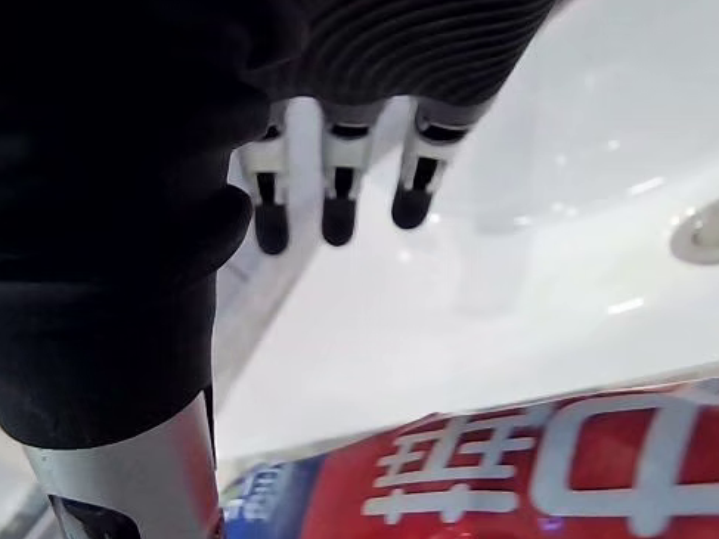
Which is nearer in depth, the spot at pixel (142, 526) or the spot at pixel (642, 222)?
The spot at pixel (142, 526).
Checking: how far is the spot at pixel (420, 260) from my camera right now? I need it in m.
0.42 m.
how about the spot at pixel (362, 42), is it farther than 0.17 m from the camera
No.
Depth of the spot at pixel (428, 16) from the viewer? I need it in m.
0.08 m.
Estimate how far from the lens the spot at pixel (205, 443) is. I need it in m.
0.08 m.
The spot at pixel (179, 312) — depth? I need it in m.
0.06 m.
